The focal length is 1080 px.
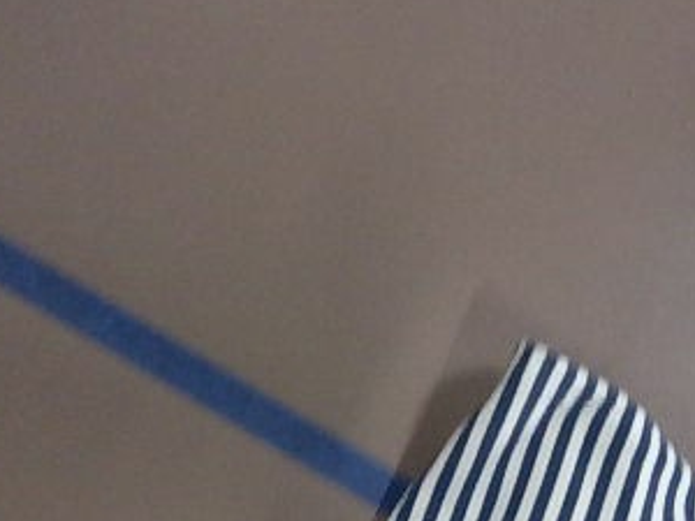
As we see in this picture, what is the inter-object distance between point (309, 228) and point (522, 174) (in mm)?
60

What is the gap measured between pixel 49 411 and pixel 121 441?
0.018 metres

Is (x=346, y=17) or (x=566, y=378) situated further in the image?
(x=346, y=17)

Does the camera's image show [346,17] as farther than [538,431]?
Yes

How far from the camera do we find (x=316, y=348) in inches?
10.61

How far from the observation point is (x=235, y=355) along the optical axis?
0.266 meters

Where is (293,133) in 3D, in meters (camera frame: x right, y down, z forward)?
(-0.014, -0.033, 0.284)

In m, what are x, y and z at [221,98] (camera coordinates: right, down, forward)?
(-0.032, -0.041, 0.283)

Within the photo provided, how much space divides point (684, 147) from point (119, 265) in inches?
6.17

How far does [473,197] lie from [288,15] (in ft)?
0.226

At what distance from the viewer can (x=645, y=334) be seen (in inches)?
11.12

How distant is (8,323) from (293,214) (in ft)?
0.238

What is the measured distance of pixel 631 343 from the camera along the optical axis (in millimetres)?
281

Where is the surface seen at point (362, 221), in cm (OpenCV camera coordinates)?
(0.4, -1.0, 28.0)

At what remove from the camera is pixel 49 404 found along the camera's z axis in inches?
10.11

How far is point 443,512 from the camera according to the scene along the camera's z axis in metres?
0.258

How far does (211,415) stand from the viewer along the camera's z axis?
26.1 centimetres

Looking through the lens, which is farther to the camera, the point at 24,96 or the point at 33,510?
the point at 24,96

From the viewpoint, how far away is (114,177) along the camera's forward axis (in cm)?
27.4

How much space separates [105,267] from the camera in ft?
0.878

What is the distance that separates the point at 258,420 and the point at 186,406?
0.017 meters
